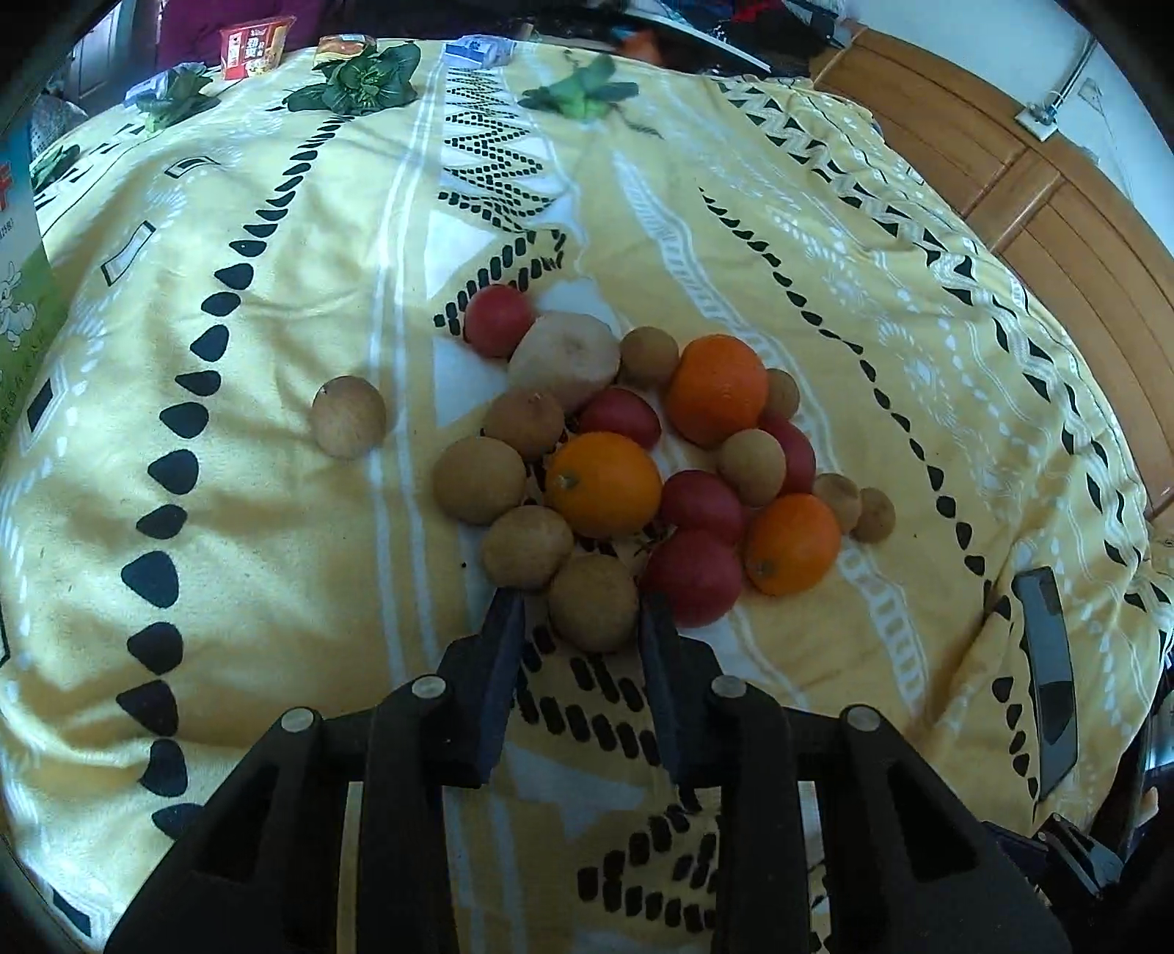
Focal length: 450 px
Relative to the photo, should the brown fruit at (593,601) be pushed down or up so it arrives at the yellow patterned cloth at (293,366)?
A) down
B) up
B
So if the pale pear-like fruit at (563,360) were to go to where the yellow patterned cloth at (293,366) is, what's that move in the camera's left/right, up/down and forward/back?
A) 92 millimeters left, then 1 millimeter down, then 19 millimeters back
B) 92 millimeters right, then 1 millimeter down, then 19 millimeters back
A
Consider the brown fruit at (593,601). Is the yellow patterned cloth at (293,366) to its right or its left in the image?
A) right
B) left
B
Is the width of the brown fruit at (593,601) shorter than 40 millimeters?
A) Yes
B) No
A
